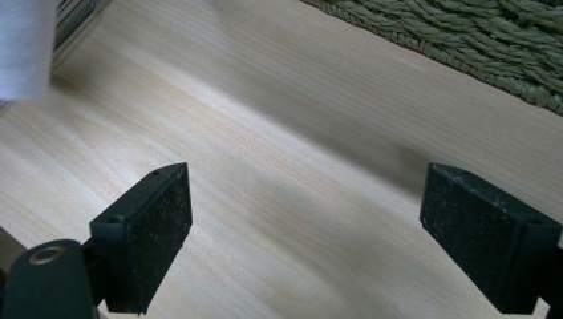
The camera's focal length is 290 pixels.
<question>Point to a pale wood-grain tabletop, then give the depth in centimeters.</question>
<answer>(279, 153), 13.5 cm</answer>
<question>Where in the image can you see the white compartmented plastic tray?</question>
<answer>Not in the image.</answer>
